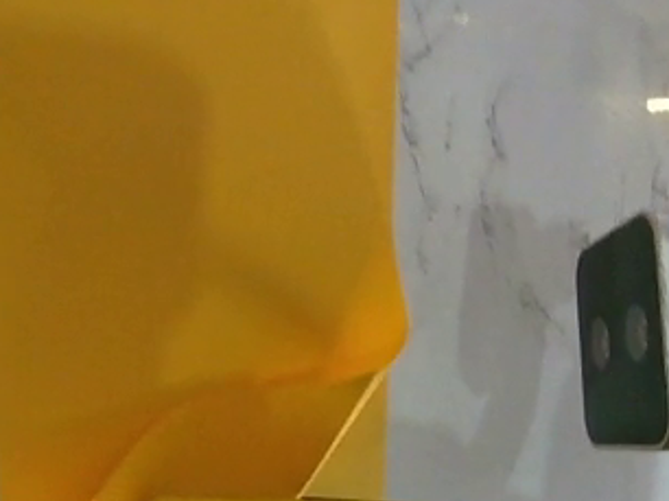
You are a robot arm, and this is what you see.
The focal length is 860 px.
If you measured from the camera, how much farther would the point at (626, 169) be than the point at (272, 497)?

Around 10.9 centimetres.

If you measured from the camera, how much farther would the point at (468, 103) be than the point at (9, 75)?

Around 8.9 centimetres.

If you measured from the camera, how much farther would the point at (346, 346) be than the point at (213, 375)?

Around 2.7 centimetres.

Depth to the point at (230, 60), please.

Around 15.2 centimetres.

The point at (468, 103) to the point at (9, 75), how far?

Around 11.8 centimetres.

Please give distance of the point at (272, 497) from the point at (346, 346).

Around 3.6 centimetres.

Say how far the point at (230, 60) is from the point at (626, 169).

Around 16.5 centimetres.

